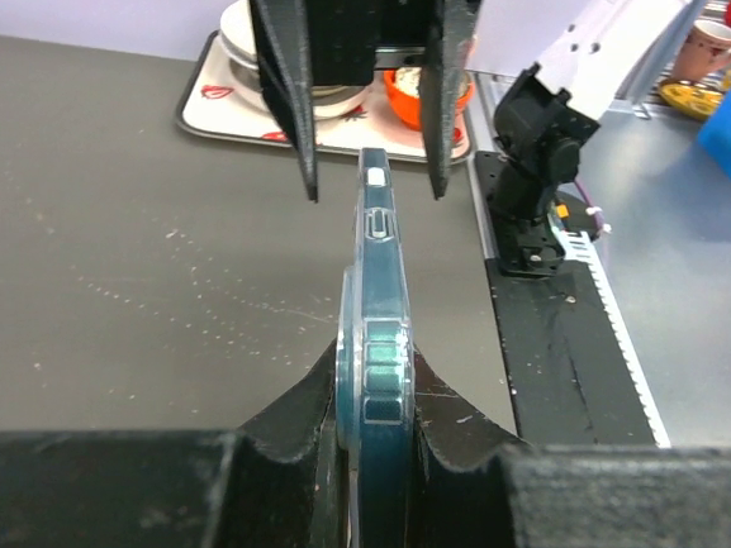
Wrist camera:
From the lens, the surface at (170, 182) is about 20.5 inches away.
Along the camera's viewing axis, the surface at (489, 156) is 24.3 inches out.
Out of the surface at (561, 515) and the surface at (131, 101), the one further from the camera is the surface at (131, 101).
Between the surface at (240, 132) and the surface at (444, 390), the lens is nearest to the surface at (444, 390).
